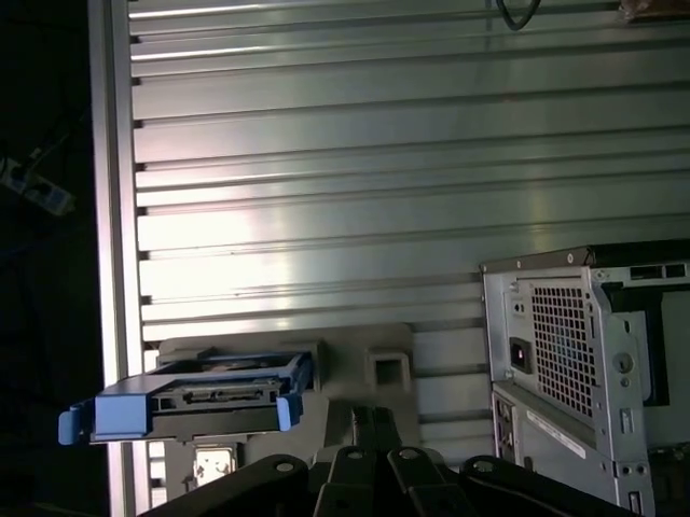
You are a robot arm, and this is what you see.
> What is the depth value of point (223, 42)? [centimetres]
The camera is 38.5 cm from point (223, 42).
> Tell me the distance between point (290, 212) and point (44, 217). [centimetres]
The distance is about 115.3 cm.
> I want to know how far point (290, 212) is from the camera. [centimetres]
The depth is 37.8 cm.
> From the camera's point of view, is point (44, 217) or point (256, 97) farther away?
Farther: point (44, 217)
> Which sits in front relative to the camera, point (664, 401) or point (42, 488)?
Should be point (664, 401).
